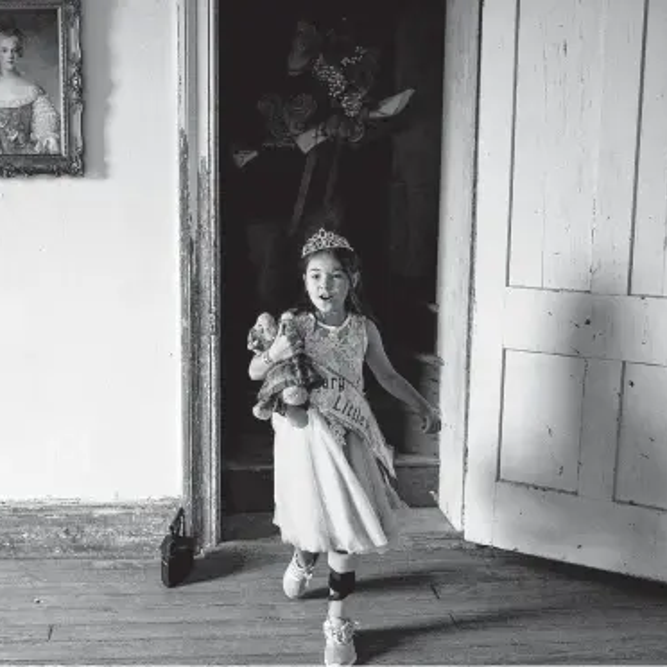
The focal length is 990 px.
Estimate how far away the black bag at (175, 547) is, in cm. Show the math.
Endpoints: (178, 507), (178, 585)
Actual size ≈ 28.4 cm
Size in the image = 585 - 507 = 78 px
Distance = focal length * actual size / size in the image = 990 * 28.4 / 78 = 360.5 cm
